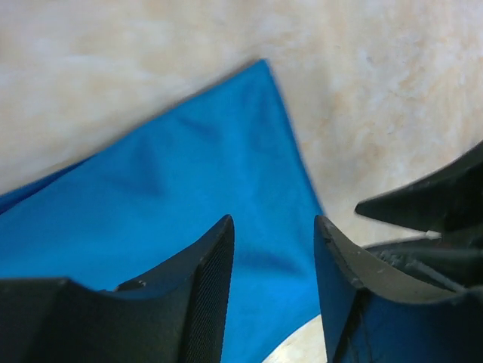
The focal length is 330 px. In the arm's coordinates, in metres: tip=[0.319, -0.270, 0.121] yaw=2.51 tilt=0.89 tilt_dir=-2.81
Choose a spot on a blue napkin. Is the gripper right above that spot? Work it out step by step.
Blue napkin: pixel (98, 222)
Spot straight below the gripper: (190, 186)
Offset right in the picture ≈ -0.061 m
Offset up in the picture ≈ -0.017 m
Picture right, in the arm's axes = (cos(yaw), sin(yaw)) = (cos(2.51), sin(2.51)) = (-0.807, 0.590)
Picture up, in the arm's axes = (-sin(yaw), cos(yaw)) = (-0.590, -0.807)
Move = offset right × picture right + offset up × picture up = -0.061 × (-0.807, 0.590) + (-0.017) × (-0.590, -0.807) = (0.059, -0.022) m
New position = tip + move = (0.319, -0.270) + (0.059, -0.022) = (0.378, -0.292) m
Length of the move = √(0.059² + (-0.022)²) = 0.063 m
Lined up (within 0.02 m)? 0.063 ≥ 0.02, so no
